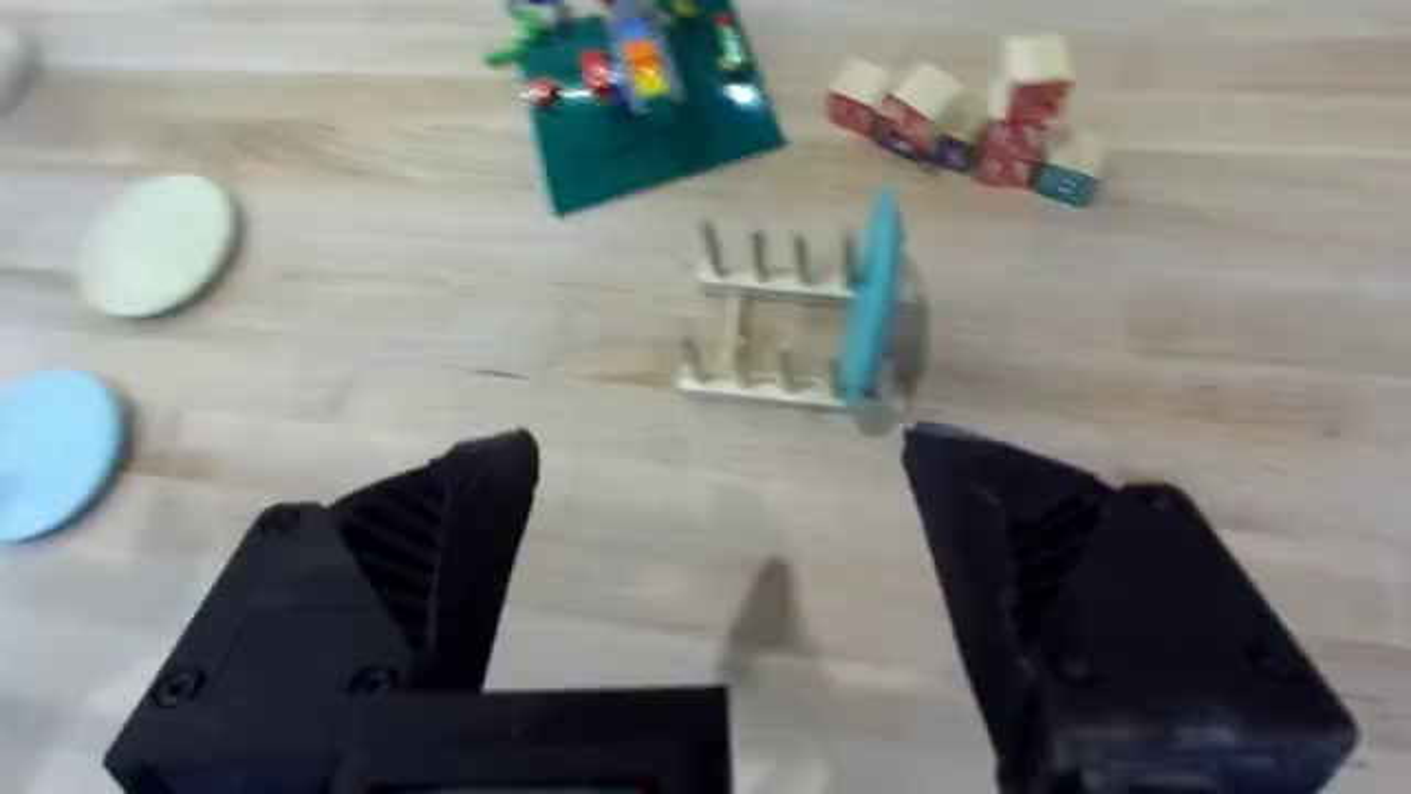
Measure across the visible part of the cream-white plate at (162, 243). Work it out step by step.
Real span: about 11.8 cm
Edges: (98, 308), (221, 185)
Apparent span = sqrt((221 - 98)^2 + (308 - 185)^2) = 174 px
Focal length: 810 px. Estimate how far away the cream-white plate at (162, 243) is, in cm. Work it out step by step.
Distance from the camera = focal length * real span / apparent span = 810 * 11.8 / 174 = 54.9 cm
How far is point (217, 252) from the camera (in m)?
0.553
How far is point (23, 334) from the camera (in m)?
0.564
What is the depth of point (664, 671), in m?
0.417
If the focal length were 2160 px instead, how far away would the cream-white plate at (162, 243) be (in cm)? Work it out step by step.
Distance from the camera = focal length * real span / apparent span = 2160 * 11.8 / 174 = 146.5 cm
